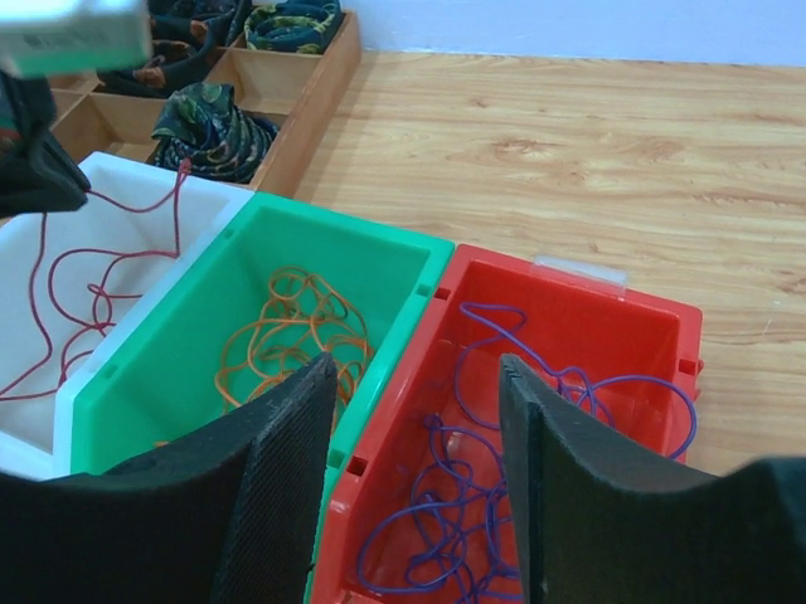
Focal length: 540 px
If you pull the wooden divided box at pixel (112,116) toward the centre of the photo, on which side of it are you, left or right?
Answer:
right
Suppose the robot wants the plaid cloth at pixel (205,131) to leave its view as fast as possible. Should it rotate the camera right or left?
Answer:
right
